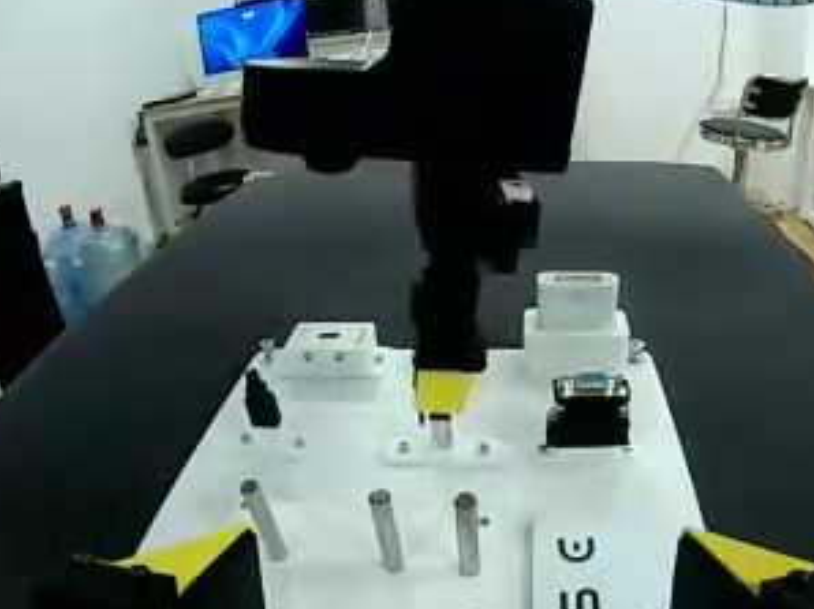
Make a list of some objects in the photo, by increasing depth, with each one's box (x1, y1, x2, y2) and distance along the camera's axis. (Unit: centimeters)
metal peg: [453, 492, 481, 576]; 18.8 cm
metal peg: [369, 489, 404, 573]; 19.2 cm
metal peg: [240, 478, 290, 563]; 19.7 cm
black chair: [699, 76, 809, 191]; 187.9 cm
black chair: [164, 117, 249, 218]; 197.4 cm
white desk: [137, 79, 243, 235]; 256.5 cm

